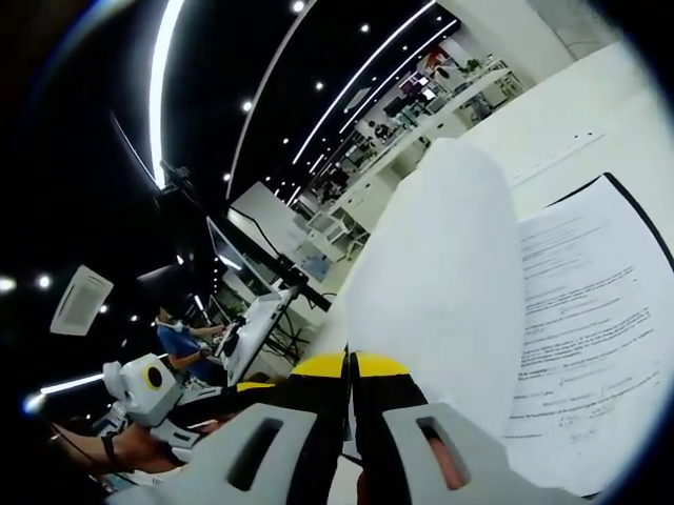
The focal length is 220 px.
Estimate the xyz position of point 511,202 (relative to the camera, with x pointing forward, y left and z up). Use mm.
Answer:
(270, -259, 86)

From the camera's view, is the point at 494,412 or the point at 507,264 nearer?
the point at 494,412

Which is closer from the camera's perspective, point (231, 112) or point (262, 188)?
point (231, 112)

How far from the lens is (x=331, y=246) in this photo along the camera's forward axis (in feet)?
11.667

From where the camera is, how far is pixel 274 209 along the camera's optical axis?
15.077ft

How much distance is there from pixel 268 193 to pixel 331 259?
7.792 ft

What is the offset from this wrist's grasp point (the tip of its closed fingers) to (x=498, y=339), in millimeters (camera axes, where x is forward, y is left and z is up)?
(34, -137, -14)

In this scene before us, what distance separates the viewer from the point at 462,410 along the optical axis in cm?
13.7

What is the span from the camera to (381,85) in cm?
483.8

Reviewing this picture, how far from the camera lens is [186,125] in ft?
6.582

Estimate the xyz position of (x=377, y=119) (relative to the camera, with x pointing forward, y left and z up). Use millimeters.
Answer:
(5195, -884, 3770)

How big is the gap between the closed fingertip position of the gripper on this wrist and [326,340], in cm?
37.0

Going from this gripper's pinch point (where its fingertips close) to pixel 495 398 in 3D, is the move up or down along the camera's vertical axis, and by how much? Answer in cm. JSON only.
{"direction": "down", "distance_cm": 5.1}

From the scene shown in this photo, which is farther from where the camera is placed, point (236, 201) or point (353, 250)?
point (236, 201)

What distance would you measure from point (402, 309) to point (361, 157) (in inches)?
220.06

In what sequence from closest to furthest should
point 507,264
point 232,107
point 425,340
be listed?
point 507,264 → point 425,340 → point 232,107

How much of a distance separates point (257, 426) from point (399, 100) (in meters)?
6.080

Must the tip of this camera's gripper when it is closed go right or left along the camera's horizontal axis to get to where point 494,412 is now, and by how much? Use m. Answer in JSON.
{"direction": "right", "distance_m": 0.112}

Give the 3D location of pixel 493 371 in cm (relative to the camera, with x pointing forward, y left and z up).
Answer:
(14.1, -12.7, -9.8)

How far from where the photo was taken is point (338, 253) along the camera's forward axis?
11.745 ft

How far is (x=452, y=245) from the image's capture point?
33.8 cm

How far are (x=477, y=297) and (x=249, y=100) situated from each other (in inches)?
133.05

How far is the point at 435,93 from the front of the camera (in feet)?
11.174

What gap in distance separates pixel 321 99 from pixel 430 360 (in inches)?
204.95

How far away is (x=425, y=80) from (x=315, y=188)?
147.50 inches

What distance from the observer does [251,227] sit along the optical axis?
4305 millimetres

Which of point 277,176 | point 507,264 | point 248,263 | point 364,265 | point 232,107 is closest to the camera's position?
point 507,264
